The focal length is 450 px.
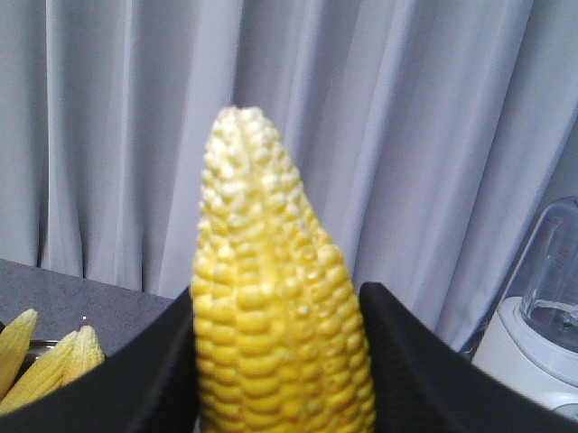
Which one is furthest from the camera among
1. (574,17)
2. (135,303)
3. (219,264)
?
(135,303)

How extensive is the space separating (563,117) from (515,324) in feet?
0.984

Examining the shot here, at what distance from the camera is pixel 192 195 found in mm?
745

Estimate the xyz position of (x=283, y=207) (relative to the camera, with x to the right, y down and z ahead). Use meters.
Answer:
(-0.001, 0.001, 0.093)

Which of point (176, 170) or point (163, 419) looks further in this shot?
point (176, 170)

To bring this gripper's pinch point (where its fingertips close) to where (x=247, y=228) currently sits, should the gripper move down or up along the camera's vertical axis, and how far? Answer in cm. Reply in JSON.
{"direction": "up", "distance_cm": 2.5}

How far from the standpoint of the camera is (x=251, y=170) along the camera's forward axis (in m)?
0.093

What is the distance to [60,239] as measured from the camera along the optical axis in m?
0.829

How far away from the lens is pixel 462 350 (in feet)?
2.430

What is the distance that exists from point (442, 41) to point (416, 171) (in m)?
0.190

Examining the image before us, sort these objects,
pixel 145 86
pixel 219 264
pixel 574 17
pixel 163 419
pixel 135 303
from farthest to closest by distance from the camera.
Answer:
pixel 135 303
pixel 145 86
pixel 574 17
pixel 219 264
pixel 163 419

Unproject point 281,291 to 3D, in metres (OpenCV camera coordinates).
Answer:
(-0.001, 0.017, 0.085)

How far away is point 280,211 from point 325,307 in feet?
0.070

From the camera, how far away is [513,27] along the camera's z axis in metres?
0.582

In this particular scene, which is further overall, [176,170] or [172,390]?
[176,170]

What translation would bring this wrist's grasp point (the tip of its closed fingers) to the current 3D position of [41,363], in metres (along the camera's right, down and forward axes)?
(-0.250, 0.133, 0.338)

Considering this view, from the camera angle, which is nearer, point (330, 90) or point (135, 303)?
point (330, 90)

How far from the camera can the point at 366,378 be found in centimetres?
7.4

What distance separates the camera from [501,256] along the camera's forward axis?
0.721 m

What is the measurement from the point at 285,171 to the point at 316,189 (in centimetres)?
63.5

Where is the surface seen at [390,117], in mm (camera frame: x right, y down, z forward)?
(151, -128, 666)

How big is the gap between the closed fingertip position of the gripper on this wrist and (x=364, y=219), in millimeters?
637

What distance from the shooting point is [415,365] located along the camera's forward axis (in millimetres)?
77

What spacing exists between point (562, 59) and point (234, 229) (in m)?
0.675

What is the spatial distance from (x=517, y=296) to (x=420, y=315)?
6.59 inches

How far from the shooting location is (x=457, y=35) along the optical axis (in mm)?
618

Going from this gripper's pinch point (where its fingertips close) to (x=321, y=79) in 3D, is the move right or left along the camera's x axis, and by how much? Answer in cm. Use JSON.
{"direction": "right", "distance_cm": 4.7}
